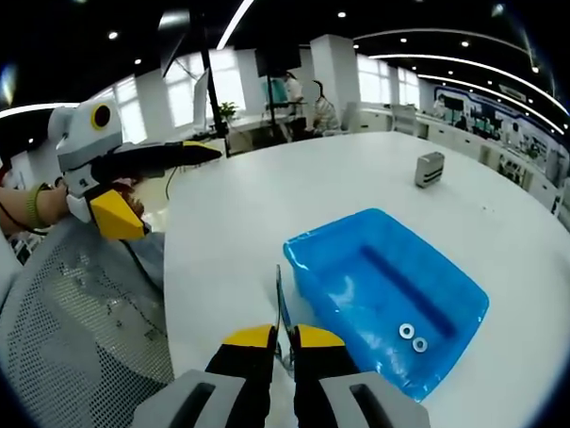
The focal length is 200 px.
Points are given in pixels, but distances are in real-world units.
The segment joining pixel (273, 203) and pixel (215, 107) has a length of 0.655 metres.
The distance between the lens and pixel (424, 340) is 0.115 metres.
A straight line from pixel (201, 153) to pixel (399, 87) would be 7.103 metres long.
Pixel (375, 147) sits 0.643 metres from the camera.
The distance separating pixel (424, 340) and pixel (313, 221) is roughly 0.220 metres.
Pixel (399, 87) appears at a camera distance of 4.654 metres.
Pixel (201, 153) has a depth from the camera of 0.203 metres.
